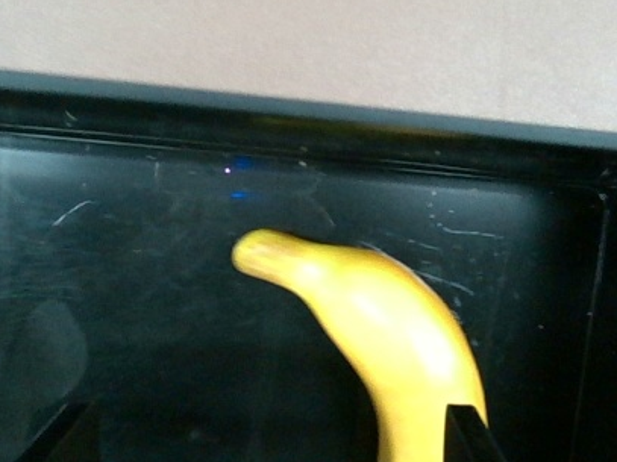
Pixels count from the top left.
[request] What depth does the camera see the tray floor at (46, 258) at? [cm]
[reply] About 21.4 centimetres.
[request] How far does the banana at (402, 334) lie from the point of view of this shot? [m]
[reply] 0.196 metres, roughly.
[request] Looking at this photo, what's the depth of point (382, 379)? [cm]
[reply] It's about 20.0 centimetres away.
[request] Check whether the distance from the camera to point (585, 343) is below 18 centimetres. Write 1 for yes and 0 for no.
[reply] 0
